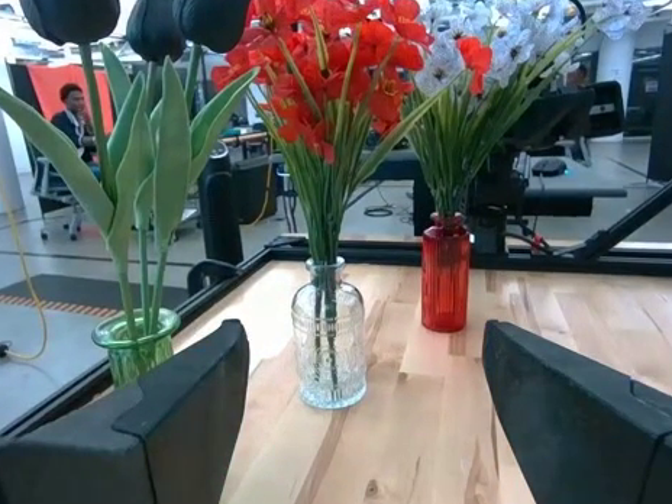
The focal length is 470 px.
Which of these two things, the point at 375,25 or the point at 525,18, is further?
the point at 525,18

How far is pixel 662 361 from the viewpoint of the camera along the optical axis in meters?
0.46

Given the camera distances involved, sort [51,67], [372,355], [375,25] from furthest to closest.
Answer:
[51,67] → [372,355] → [375,25]

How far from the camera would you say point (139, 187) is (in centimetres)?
23.0

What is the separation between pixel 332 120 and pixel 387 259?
499 millimetres

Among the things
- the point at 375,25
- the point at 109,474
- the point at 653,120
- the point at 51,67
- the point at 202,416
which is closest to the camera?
the point at 109,474

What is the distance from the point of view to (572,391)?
74 millimetres

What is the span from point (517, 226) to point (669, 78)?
489.5 centimetres

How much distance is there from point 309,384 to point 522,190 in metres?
0.48

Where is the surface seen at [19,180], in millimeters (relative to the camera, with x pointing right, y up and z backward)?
(-3655, 827, -5305)

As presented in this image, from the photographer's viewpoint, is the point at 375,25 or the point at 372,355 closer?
the point at 375,25

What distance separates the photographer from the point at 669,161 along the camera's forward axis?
453.9 centimetres

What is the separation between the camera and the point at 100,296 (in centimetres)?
306.1

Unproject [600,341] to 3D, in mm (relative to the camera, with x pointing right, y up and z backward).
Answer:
(282, -95, -503)

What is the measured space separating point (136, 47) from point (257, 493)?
29.9cm

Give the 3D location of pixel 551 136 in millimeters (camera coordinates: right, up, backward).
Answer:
(231, 123, -508)

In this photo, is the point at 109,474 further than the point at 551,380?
No

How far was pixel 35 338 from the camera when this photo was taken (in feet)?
8.26

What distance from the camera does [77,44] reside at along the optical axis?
0.17 metres

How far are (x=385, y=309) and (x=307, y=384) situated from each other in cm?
24.9

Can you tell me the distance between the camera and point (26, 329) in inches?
103.19

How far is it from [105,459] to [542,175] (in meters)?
1.22

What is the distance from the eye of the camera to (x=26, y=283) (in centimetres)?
333.9
